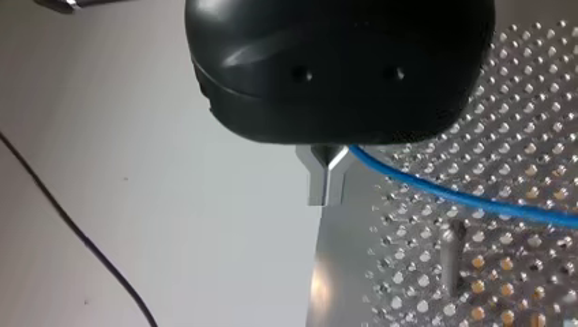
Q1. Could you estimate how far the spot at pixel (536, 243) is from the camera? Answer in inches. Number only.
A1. 13

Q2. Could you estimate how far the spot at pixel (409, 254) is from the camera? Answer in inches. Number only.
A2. 14

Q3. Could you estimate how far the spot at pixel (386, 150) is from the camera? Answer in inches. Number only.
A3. 15

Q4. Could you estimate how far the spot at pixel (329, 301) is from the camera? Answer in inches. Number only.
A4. 14

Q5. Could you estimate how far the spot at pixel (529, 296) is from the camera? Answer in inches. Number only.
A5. 12

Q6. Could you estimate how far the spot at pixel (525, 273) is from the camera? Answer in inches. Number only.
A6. 12

